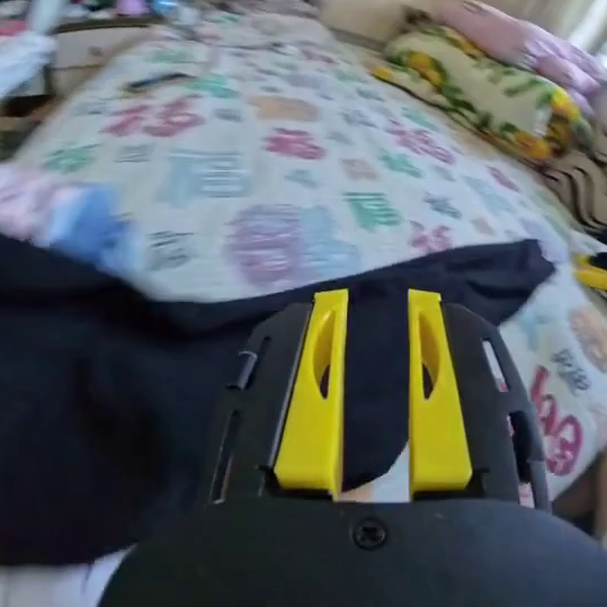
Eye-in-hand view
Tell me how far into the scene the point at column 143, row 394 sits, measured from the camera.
26.6 centimetres.
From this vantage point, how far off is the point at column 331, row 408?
7.8 centimetres.
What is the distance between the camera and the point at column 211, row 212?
42.8 centimetres.
